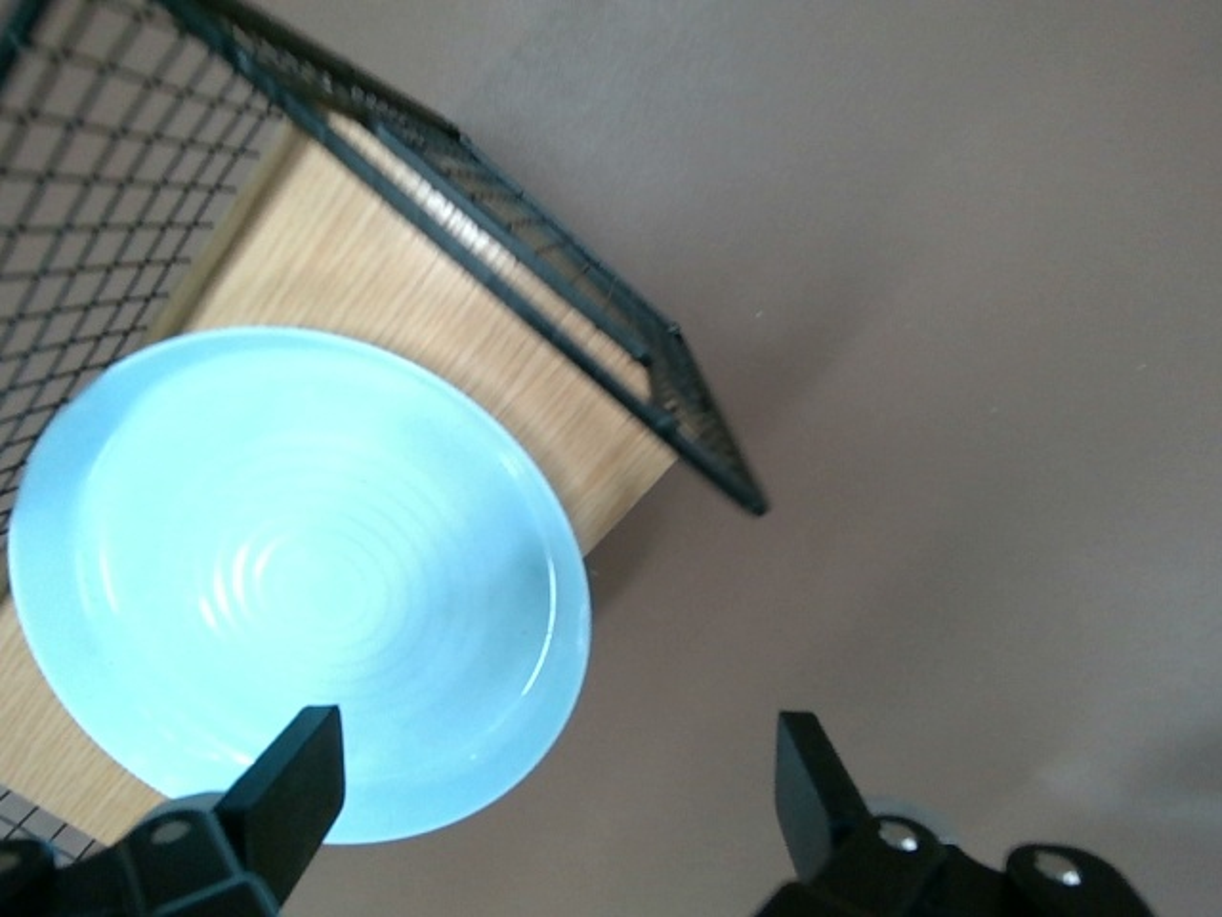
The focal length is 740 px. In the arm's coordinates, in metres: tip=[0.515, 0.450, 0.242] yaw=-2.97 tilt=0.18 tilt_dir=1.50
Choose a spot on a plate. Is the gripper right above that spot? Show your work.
Plate: pixel (273, 520)
Where the gripper would land: (589, 585)
Gap right in the picture ≈ -0.103 m
Gap up in the picture ≈ 0.018 m
Picture right, in the arm's axes = (cos(yaw), sin(yaw)) = (cos(-2.97), sin(-2.97)) = (-0.985, -0.171)
Picture up, in the arm's axes = (-sin(yaw), cos(yaw)) = (0.171, -0.985)
Move = gap right · picture right + gap up · picture up = -0.103 · (-0.985, -0.171) + 0.018 · (0.171, -0.985) = (0.105, 0.000) m
Target = tip + move = (0.515, 0.450) + (0.105, 0.000) = (0.620, 0.450) m
Length of the move = √(0.105² + 0.000²) = 0.105 m
Lined up (within 0.02 m)? 0.105 ≥ 0.02, so no
